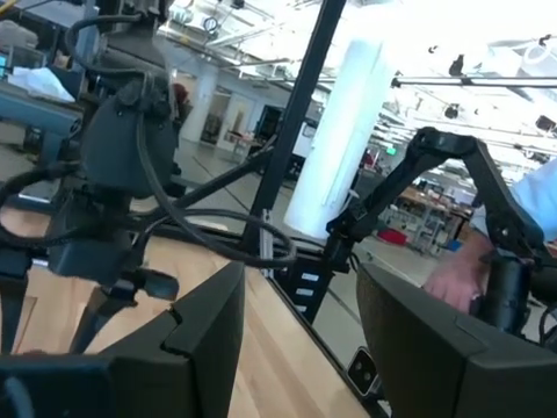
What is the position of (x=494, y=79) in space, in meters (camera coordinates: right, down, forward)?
(2.373, -1.420, 4.175)

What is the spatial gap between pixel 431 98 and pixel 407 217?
1.532 meters

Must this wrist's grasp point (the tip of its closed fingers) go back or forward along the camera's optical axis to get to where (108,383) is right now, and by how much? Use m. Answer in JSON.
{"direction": "back", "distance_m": 0.075}

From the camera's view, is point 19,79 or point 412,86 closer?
point 19,79

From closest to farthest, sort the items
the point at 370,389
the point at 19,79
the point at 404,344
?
the point at 404,344 → the point at 370,389 → the point at 19,79

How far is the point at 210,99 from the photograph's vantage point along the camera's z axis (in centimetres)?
432.6

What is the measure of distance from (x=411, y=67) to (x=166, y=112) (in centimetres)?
491.9

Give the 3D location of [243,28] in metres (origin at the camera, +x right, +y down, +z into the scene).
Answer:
(-0.430, -2.173, 4.524)

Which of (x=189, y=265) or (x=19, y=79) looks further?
(x=19, y=79)

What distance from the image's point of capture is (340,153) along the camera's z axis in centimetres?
366.2

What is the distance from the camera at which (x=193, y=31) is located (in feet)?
14.783

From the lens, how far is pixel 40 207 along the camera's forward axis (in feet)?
2.047

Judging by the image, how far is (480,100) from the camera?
176.24 inches

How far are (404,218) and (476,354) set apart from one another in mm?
4524

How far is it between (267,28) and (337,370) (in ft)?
15.292

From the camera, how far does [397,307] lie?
0.262ft

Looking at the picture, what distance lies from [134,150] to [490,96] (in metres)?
5.069

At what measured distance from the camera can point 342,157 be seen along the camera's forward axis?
3.676m

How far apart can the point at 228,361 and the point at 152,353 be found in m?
0.027

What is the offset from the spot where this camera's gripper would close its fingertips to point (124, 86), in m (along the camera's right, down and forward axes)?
(-0.101, -0.095, 0.118)

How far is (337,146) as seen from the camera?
365.5 centimetres

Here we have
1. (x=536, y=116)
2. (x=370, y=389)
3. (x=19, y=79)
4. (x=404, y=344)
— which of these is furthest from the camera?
(x=536, y=116)

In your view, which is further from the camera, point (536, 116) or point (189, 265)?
point (536, 116)

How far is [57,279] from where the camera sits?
17.81 inches

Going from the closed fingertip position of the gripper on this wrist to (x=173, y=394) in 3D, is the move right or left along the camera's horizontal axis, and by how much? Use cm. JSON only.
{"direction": "left", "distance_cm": 2.1}

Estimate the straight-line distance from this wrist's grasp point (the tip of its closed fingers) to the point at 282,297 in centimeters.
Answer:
54.9

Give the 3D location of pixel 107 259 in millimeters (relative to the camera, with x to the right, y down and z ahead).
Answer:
(-119, 35, 257)
